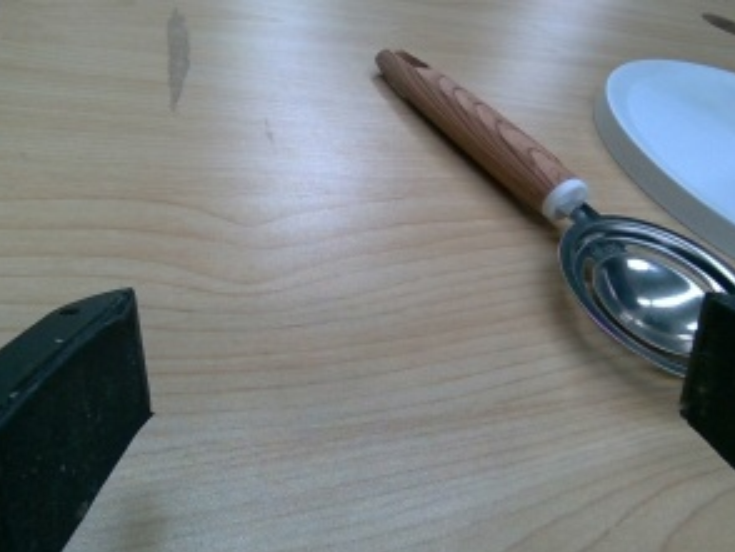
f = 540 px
If the photo were a map with north at the top, would the handle near <518, 161> be south of the scoop near <643, 273>? no
If this image were shown on a transparent display and viewed from its back, is the handle near <518, 161> to the right or left of the scoop near <643, 273>? right
If the camera photo were rotated 180 degrees, which side of the scoop near <643, 273> would the handle near <518, 161> appear on: left or right? right
